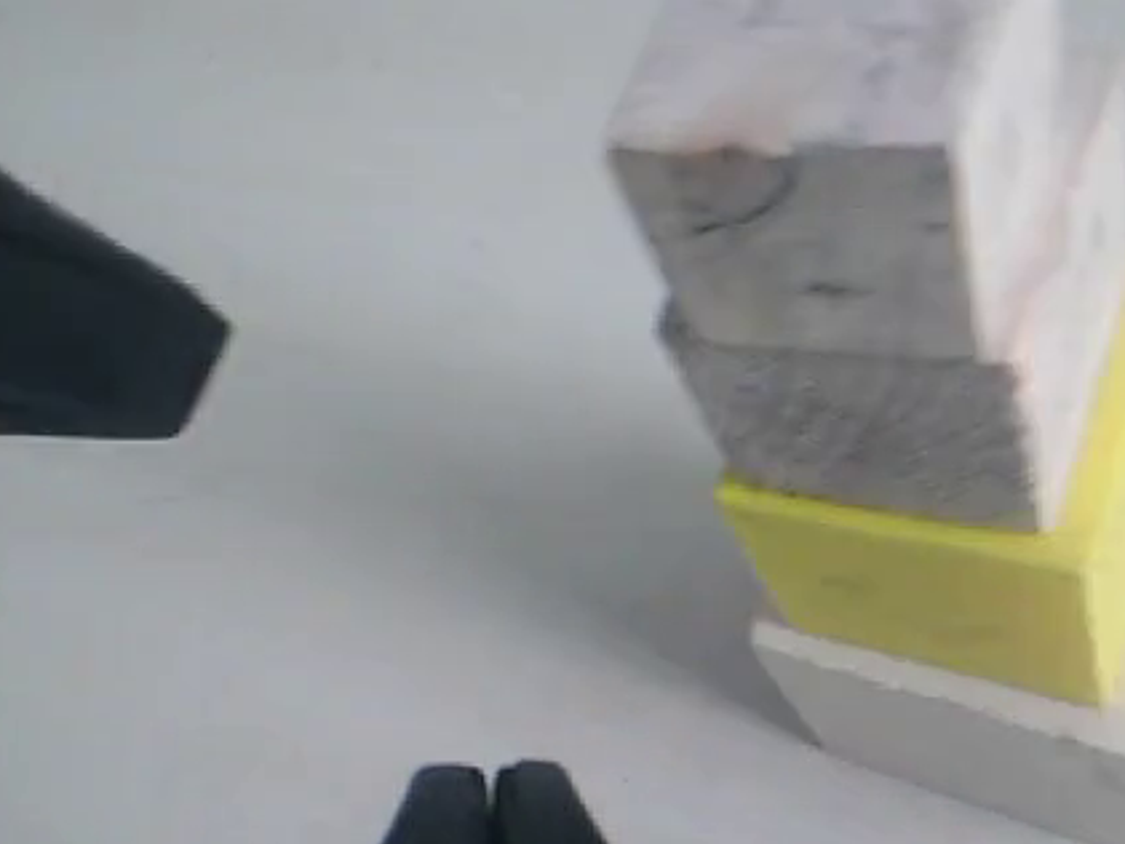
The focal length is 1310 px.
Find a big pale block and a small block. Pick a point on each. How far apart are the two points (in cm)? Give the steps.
Big pale block: at (832, 132), depth ≈ 14.3 cm
Small block: at (1094, 775), depth ≈ 25.5 cm
Difference across the image ≈ 12.3 cm
Depth difference = 25.5 − 14.3 = 11.2 cm
Total distance = √(difference across the image² + depth difference²) = √(12.3² + 11.2²) = 16.6 cm
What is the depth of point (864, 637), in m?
0.26
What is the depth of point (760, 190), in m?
0.15
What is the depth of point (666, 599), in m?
0.38
